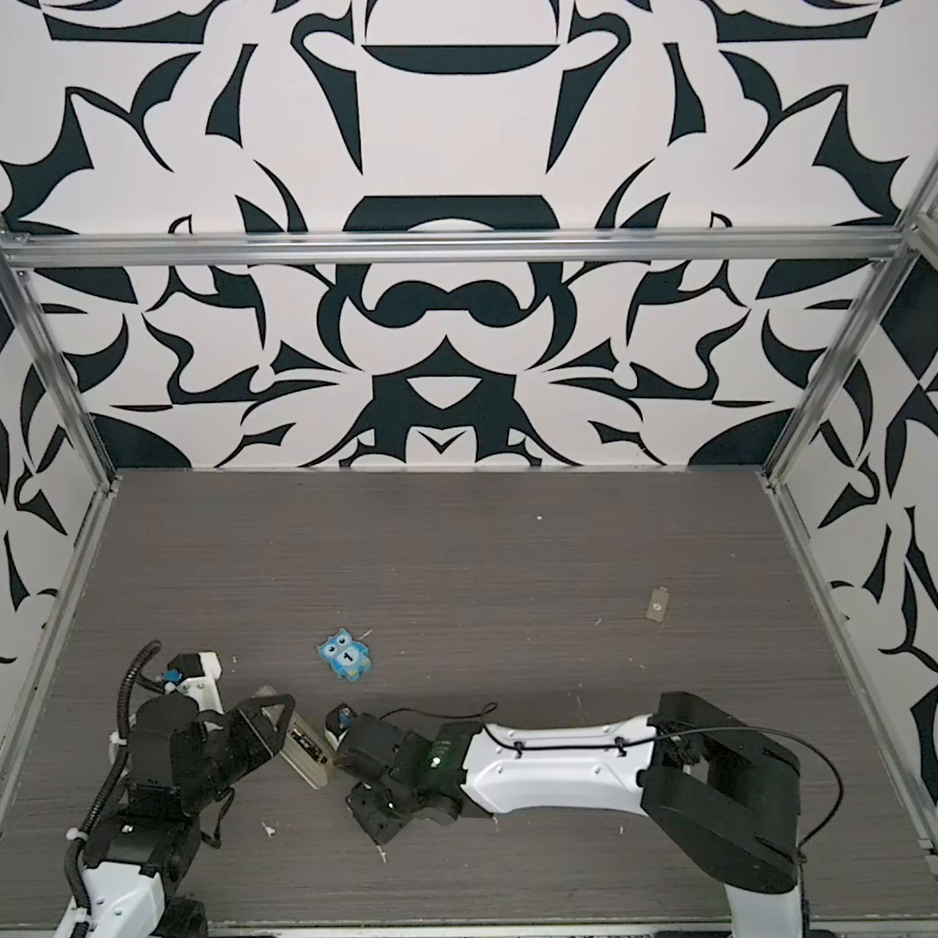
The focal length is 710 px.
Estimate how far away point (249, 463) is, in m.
1.260
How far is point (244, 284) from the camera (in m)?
1.004
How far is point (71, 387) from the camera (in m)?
1.123
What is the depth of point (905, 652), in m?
0.969
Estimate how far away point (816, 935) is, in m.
0.775
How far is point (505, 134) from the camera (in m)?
0.856
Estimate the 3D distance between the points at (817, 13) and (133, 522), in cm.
114.8
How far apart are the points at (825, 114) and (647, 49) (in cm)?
23.6
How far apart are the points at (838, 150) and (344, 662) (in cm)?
89.9
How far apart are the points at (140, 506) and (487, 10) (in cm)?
88.7
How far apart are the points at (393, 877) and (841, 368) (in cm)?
98.5
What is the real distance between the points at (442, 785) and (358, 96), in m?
0.762
